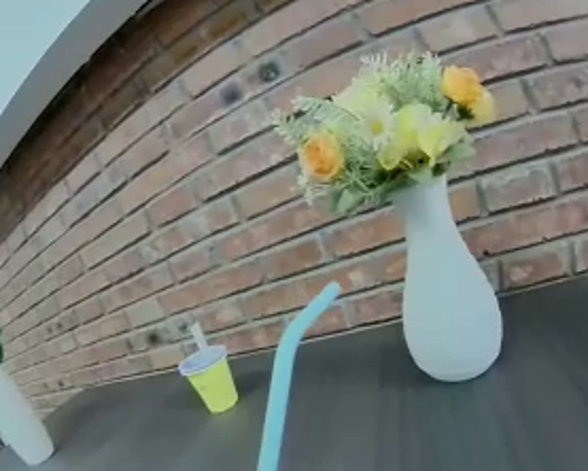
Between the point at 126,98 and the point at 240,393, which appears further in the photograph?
the point at 126,98

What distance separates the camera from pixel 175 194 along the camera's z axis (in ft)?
1.962

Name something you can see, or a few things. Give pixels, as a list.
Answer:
- straw (285,382)

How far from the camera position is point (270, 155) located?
550 millimetres

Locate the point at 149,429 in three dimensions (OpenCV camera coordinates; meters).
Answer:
(-0.217, 0.296, 0.397)

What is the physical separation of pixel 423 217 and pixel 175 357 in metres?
0.585

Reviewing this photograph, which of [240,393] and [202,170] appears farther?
[202,170]

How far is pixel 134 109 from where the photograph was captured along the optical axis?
592 millimetres

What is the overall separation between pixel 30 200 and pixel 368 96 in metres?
0.847

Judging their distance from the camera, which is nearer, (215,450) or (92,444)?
(215,450)

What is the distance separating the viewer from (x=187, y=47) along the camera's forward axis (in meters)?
0.554

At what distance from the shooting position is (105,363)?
713 millimetres

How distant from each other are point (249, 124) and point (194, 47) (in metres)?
0.179

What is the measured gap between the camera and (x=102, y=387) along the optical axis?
2.274ft

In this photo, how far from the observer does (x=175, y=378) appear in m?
0.592

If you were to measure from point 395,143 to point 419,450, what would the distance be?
255 millimetres

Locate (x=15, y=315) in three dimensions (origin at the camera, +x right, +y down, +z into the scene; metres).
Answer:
(-0.922, 0.212, 0.794)

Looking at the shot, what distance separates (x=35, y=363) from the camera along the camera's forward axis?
2.662 feet
